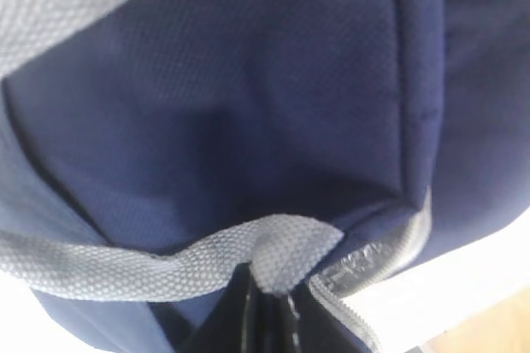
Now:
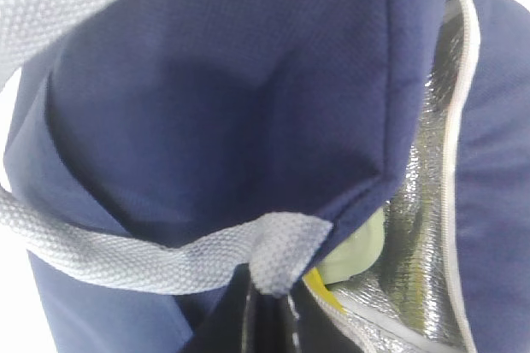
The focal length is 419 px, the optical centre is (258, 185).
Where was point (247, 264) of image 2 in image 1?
moved
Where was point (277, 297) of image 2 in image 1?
on the gripper
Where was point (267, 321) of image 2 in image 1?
on the gripper
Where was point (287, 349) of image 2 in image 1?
on the gripper
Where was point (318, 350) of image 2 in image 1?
on the gripper
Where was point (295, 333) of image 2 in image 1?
on the gripper
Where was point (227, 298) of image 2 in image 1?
on the gripper
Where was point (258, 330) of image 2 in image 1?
on the gripper
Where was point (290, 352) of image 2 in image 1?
on the gripper
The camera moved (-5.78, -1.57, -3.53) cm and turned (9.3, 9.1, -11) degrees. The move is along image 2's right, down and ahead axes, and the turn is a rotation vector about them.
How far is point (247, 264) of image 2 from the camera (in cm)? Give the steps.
Same point in image 1: it moved, so can't triangulate
Depth ≈ 11.5 cm
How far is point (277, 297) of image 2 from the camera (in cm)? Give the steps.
Same point in image 1: it moves with the camera, so can't triangulate
Depth ≈ 9.8 cm
